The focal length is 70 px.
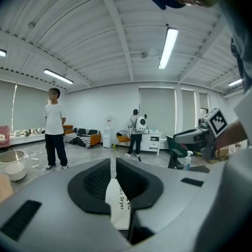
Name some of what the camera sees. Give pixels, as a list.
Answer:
- hair dryer box (118, 207)

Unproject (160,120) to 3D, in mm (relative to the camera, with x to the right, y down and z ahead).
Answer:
(1392, -217, 2894)

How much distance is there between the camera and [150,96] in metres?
2.90

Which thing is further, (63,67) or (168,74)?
(168,74)

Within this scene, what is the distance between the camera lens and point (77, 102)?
3.24m

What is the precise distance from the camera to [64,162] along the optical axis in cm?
119.1

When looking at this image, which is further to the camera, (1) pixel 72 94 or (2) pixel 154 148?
(1) pixel 72 94

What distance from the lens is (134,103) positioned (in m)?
2.94

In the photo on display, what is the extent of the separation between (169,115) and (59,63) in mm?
4205

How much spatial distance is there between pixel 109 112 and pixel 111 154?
1729 mm

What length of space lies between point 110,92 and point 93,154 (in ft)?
8.41

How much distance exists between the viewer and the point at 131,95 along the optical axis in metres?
2.94

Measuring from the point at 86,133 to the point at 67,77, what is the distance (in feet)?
8.65

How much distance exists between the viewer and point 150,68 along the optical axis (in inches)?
82.17

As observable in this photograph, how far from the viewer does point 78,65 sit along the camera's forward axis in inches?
62.26

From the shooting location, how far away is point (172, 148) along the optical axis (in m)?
2.32

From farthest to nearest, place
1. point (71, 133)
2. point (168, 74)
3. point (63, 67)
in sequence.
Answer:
point (71, 133) → point (168, 74) → point (63, 67)

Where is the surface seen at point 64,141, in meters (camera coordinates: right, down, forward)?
(-2.786, 0.735, 2.669)
